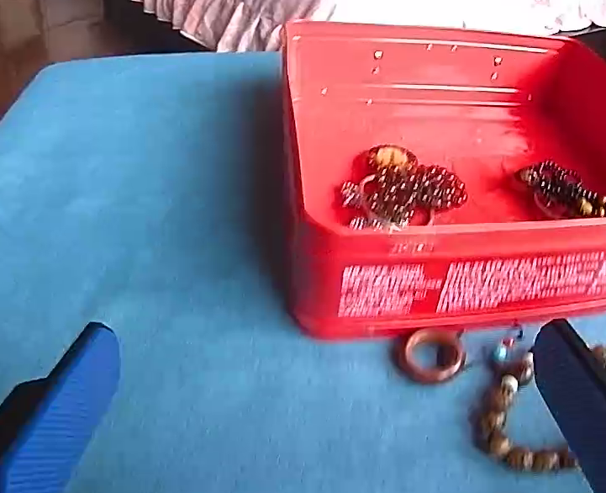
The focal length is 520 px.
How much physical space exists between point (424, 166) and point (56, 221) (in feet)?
0.743

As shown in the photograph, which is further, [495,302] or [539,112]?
[539,112]

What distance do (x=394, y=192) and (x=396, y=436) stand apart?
0.491ft

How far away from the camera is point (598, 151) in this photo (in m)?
0.348

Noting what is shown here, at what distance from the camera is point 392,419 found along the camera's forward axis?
0.205 metres

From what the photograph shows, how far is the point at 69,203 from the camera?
0.294 metres

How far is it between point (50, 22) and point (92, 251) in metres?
2.304

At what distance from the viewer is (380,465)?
190 millimetres

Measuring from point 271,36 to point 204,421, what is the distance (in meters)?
0.926

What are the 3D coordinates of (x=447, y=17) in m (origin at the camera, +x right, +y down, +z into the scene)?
(0.323, -0.506, 1.039)

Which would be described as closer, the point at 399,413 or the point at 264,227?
the point at 399,413

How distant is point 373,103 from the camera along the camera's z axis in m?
0.394

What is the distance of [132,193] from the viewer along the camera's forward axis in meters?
0.304

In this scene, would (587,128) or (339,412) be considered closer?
(339,412)

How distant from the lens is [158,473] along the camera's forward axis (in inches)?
7.18

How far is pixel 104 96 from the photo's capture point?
38.9 centimetres

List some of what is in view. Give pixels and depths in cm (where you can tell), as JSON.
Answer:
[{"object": "blue tabletop", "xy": [159, 209], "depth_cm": 29.5}, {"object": "red tin", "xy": [496, 277], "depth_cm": 21.0}, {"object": "darker string", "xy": [566, 189]}]

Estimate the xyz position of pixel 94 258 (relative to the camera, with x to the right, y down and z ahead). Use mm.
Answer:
(-112, 9, 262)
